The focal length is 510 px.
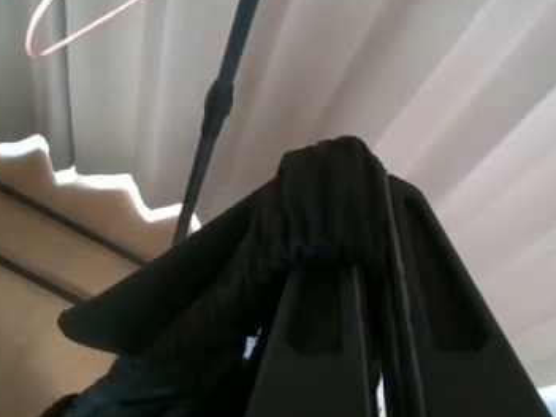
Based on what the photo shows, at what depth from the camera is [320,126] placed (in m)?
1.007

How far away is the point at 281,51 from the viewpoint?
84.5 centimetres

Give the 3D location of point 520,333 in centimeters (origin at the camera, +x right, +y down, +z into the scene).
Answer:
(59.0, 30.4, 119.5)

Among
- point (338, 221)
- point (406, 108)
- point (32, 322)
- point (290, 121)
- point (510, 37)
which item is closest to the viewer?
point (338, 221)

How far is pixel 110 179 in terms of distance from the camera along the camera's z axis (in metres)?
1.489

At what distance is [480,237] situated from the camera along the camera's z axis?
0.997 m

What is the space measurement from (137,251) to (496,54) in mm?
1043

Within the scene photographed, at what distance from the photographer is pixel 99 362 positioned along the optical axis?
1.250m

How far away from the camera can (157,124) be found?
3.756 feet

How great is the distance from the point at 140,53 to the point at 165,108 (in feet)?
0.387

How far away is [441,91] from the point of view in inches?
31.21

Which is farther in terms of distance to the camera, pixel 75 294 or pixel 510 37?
pixel 75 294

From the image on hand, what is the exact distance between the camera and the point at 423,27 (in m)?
0.732

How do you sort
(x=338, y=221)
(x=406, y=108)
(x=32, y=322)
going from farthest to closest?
1. (x=32, y=322)
2. (x=406, y=108)
3. (x=338, y=221)

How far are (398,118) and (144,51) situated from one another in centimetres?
52.0

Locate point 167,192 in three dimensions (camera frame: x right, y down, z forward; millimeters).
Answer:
(-284, -42, 1392)

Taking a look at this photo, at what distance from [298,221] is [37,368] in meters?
1.292

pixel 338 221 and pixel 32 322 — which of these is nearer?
pixel 338 221

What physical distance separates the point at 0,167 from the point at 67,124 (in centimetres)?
28.7

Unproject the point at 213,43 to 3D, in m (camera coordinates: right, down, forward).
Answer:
(-0.115, -0.303, 0.969)

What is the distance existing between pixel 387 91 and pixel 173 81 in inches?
17.34

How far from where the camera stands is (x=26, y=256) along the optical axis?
4.387 ft

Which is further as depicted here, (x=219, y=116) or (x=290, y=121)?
(x=290, y=121)
